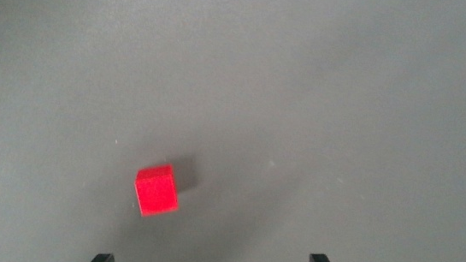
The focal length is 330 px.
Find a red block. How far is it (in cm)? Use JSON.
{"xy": [155, 184], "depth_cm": 30.2}
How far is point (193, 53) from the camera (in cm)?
31.4
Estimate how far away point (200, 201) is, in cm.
35.1
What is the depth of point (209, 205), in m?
0.354
